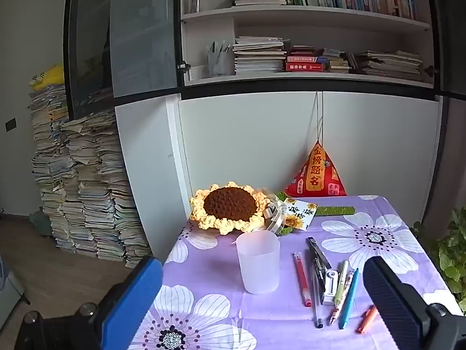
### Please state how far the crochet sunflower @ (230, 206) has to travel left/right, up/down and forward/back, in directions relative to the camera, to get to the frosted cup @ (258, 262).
right 7.3 centimeters / down 7.4 centimeters / back 19.7 centimeters

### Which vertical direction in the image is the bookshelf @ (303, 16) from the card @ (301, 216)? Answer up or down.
up

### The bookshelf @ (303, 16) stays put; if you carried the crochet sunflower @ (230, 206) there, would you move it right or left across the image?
right

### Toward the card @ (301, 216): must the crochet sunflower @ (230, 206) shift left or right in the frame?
right

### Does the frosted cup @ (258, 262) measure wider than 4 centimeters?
yes

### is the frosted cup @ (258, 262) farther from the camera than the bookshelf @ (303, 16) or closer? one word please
closer

